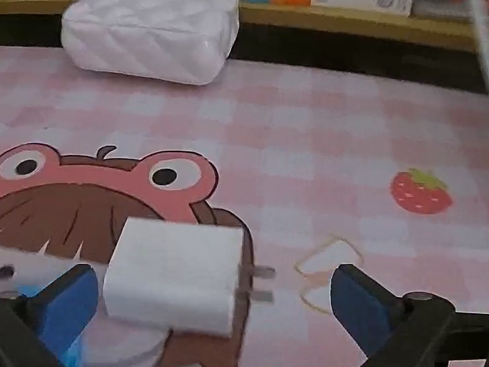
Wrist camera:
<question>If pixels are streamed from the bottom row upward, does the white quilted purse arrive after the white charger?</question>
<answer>yes</answer>
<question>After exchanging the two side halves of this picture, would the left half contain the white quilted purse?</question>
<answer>no</answer>
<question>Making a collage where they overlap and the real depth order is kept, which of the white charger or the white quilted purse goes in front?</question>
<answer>the white charger</answer>
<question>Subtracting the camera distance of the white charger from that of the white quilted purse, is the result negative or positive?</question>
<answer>positive</answer>
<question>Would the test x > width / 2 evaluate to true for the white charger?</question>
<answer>no</answer>
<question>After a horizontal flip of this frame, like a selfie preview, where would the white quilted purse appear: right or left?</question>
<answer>right</answer>
